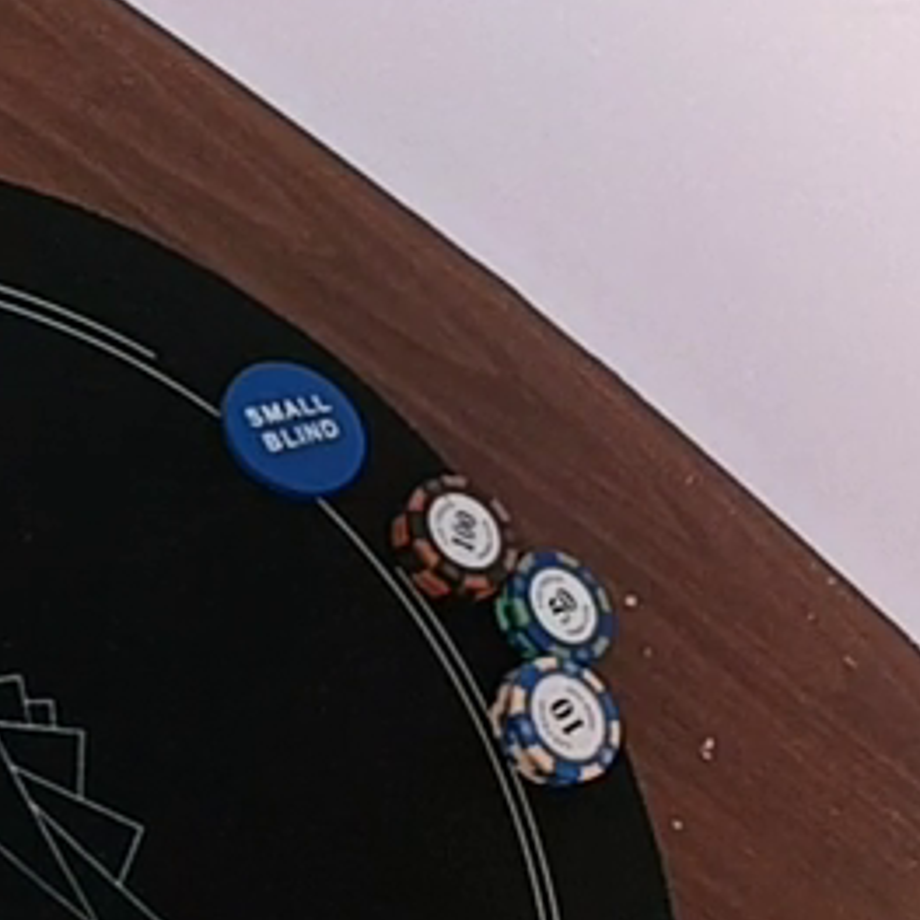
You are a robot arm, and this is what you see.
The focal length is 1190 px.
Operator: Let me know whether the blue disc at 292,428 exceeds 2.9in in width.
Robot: No
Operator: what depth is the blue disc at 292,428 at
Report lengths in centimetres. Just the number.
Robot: 36.8
